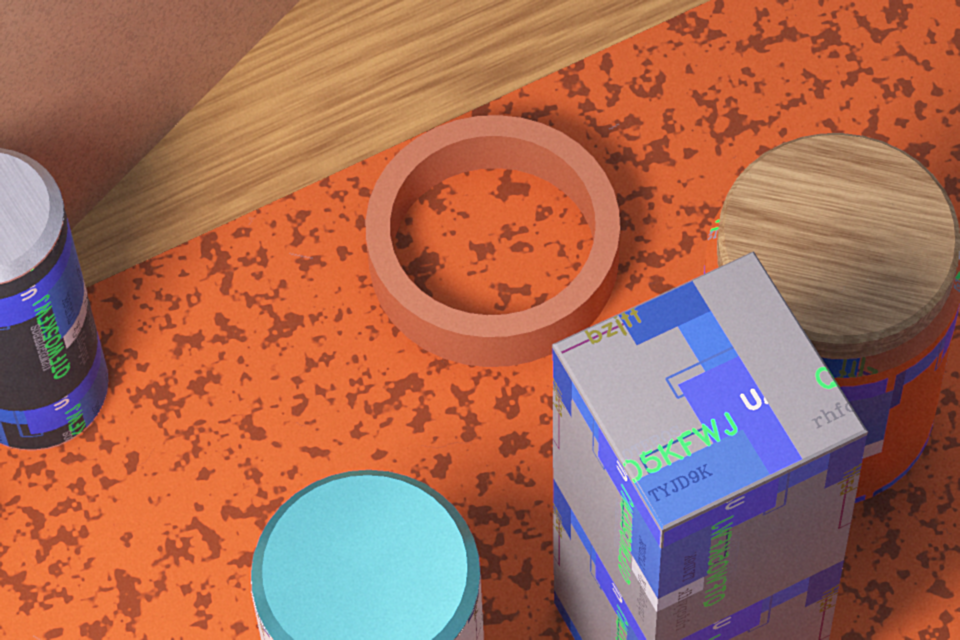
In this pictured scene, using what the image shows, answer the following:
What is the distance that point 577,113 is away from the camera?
1.283 metres

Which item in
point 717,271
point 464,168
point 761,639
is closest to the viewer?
point 717,271

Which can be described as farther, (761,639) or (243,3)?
(243,3)

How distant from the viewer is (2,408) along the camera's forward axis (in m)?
1.187

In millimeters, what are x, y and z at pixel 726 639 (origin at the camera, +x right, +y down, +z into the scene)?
(80, 104, 1088)

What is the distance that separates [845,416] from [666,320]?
62mm

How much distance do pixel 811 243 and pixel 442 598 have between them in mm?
171

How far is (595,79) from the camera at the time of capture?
129.0 cm

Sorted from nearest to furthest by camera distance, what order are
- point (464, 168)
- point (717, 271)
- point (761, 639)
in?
point (717, 271), point (761, 639), point (464, 168)

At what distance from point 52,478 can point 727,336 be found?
0.312 meters

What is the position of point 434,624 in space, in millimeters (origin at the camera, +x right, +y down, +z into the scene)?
(-14, 97, 1066)

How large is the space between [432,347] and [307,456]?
62mm

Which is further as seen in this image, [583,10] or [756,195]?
[583,10]

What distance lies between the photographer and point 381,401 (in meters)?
1.227

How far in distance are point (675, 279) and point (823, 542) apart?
0.698 feet

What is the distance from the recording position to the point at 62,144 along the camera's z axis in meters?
1.216

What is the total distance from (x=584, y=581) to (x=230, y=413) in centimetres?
17.3

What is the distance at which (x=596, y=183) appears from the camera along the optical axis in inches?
48.83

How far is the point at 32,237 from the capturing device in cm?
110.8

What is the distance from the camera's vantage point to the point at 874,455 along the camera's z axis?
3.824 ft

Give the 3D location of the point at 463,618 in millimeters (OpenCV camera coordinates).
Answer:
(-5, 95, 1070)

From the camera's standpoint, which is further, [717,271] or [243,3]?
[243,3]

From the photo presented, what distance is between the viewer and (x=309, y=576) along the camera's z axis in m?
1.075
